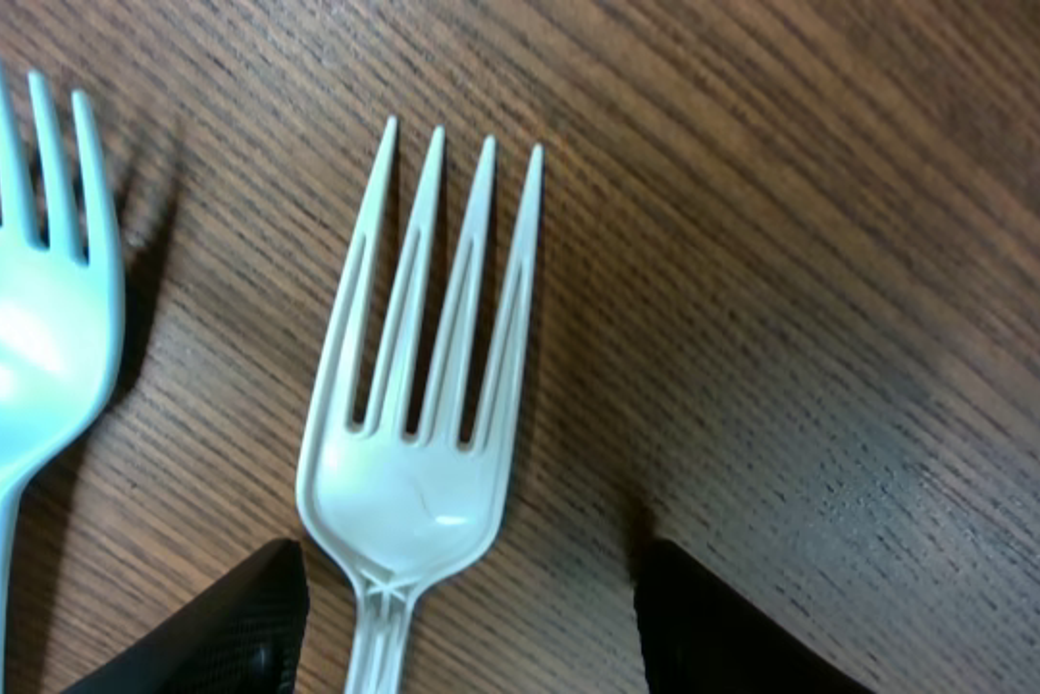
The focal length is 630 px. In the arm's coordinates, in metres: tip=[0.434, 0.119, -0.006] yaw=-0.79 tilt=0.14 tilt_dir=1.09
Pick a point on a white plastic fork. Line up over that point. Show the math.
White plastic fork: at (27, 297)
Where the gripper would land: (471, 570)
Offset right in the image ≈ -0.059 m
Offset up in the image ≈ 0.041 m
Image right, in the arm's axes = (cos(yaw), sin(yaw)) = (cos(-0.79), sin(-0.79)) = (0.704, -0.710)
Image up, in the arm's axes = (-sin(yaw), cos(yaw)) = (0.710, 0.704)
Move = offset right × image right + offset up × image up = -0.059 × (0.704, -0.710) + 0.041 × (0.710, 0.704) = (-0.012, 0.071) m
New position = tip + move = (0.434, 0.119) + (-0.012, 0.071) = (0.422, 0.190) m
Distance to move = √((-0.012)² + 0.071²) = 0.072 m
Lined up before moving (within 0.02 m)? 0.072 ≥ 0.02, so no
